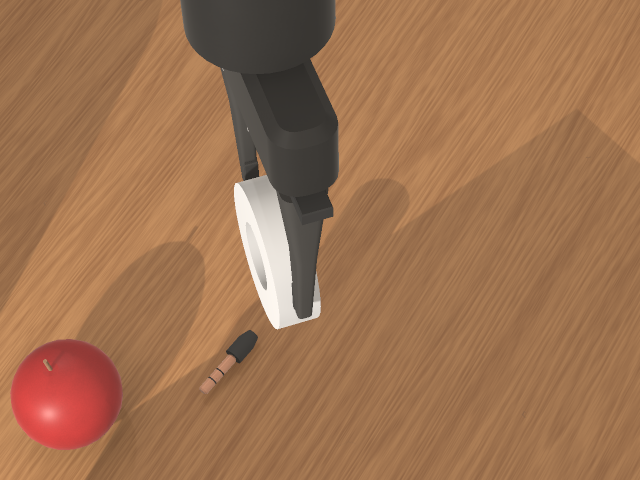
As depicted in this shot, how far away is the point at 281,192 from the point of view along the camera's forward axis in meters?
0.535

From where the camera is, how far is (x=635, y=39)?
40.20 inches

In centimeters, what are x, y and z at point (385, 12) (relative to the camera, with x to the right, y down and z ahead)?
(4.8, -16.8, 107.7)

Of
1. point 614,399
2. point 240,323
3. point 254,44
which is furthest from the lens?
point 240,323

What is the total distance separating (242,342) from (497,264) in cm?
17.1

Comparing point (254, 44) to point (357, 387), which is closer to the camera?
point (254, 44)

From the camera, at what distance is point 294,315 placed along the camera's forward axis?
641 mm

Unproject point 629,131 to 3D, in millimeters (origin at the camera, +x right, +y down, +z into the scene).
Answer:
(207, -73, 977)

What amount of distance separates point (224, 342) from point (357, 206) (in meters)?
0.131

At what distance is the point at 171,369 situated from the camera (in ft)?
3.066

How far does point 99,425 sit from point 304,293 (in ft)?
1.032

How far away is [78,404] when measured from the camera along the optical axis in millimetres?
869

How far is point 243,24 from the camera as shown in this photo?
50.6 centimetres

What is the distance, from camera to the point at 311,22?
1.694 feet

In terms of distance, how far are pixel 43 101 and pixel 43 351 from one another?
0.873ft

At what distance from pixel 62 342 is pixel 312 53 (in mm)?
415

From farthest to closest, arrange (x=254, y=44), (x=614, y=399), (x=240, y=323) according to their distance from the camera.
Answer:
(x=240, y=323)
(x=614, y=399)
(x=254, y=44)

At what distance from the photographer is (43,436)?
87.7cm

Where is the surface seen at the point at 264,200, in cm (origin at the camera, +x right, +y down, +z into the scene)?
(-2.4, -1.7, 63.2)

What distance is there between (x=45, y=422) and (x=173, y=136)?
0.853ft

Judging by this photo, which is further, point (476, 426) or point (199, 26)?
point (476, 426)

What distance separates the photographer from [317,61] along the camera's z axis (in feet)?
3.483

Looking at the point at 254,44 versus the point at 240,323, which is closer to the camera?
the point at 254,44
